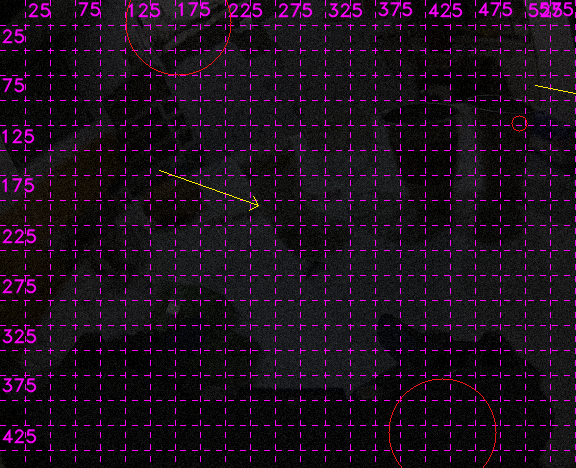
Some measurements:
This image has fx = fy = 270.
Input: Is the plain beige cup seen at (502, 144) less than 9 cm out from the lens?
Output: nope
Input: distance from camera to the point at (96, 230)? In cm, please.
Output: That's 47.5 cm.
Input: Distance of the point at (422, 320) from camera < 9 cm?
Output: nope
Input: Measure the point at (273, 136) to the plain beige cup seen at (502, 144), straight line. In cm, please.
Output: Roughly 117.9 cm.
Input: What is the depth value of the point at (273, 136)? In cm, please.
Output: About 123.6 cm from the camera.
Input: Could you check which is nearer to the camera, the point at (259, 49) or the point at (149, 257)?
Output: Pretty sure it's the point at (149, 257).
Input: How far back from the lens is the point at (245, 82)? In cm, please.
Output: Roughly 106.7 cm from the viewpoint.
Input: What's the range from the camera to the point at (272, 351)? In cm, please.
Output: About 20.6 cm.
